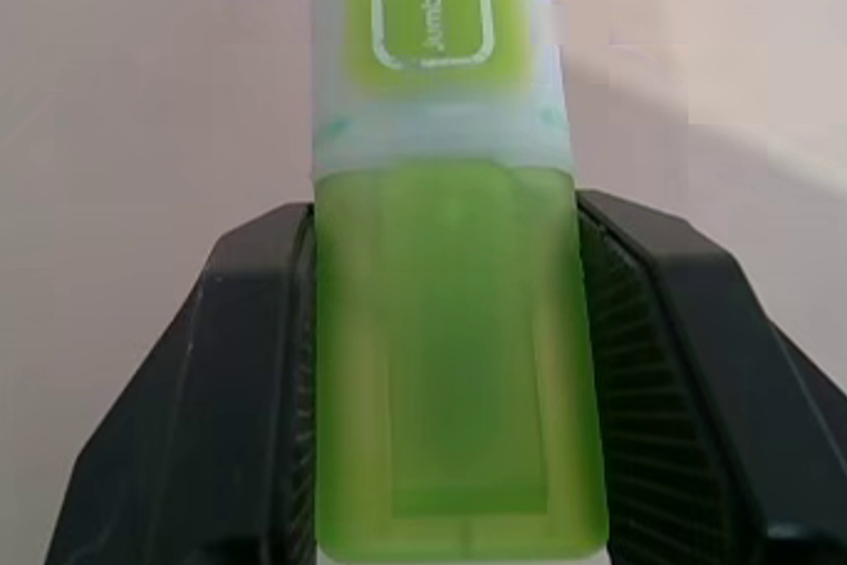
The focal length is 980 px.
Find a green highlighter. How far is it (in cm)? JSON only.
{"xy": [456, 405], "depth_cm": 8.1}
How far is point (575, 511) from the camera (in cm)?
7.8
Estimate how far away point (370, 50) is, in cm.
9.3
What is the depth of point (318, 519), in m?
0.08
